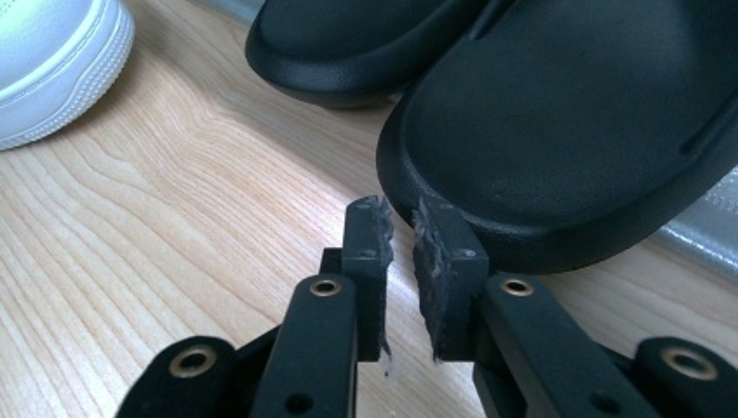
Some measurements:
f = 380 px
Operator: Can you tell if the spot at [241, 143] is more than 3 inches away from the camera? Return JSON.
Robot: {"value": true}
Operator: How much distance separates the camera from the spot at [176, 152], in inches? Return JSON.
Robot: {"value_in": 7.2}
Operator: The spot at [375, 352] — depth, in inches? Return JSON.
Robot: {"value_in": 3.1}
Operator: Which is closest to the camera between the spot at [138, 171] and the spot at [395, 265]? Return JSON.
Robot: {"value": "spot at [395, 265]"}
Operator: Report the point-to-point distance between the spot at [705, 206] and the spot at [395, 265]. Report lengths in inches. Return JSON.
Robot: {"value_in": 4.3}
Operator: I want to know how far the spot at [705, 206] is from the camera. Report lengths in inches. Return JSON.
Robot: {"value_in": 5.1}
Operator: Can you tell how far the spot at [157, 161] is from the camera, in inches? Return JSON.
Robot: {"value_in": 7.2}
